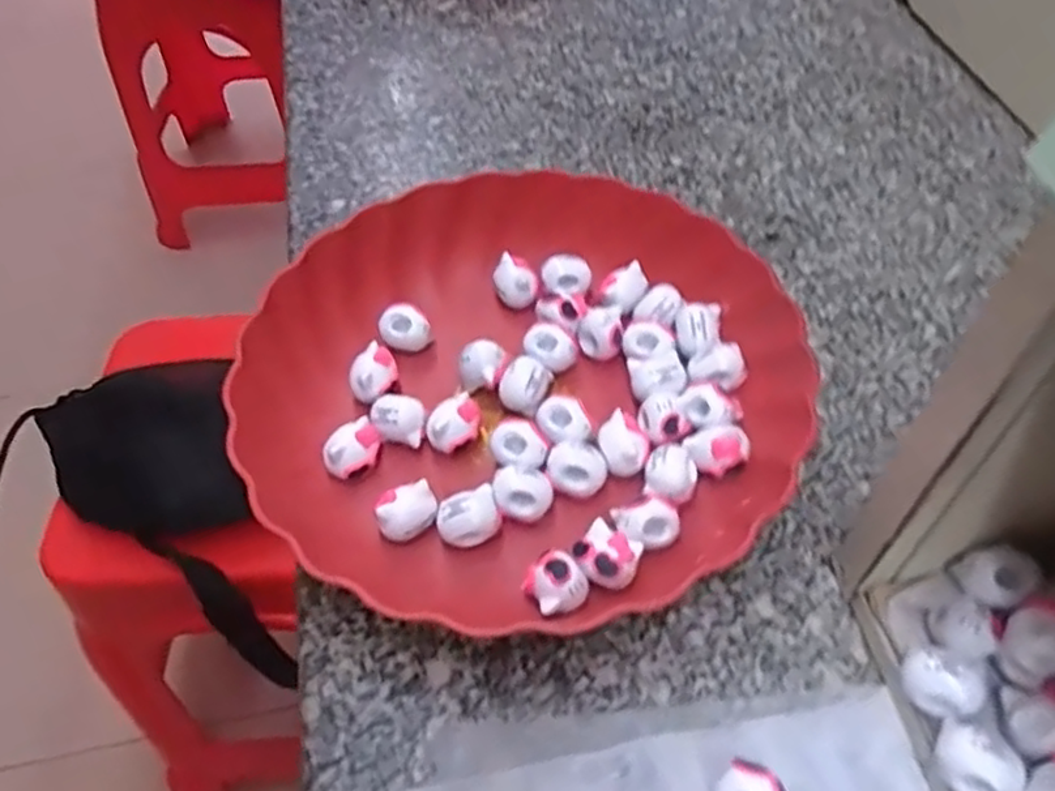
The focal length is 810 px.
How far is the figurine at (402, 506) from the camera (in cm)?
34.1
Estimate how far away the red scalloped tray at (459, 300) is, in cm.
37.0
